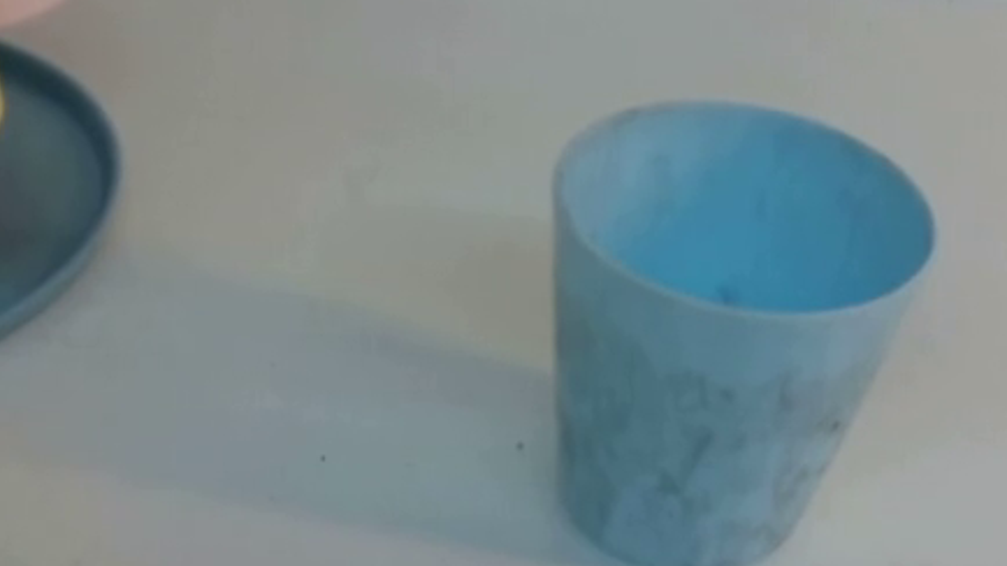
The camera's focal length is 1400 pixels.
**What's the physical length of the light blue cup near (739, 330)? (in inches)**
The longest measurement of the light blue cup near (739, 330) is around 4.2 inches.

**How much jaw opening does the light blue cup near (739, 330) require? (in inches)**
Width-wise, the light blue cup near (739, 330) comes in at 2.7 inches.

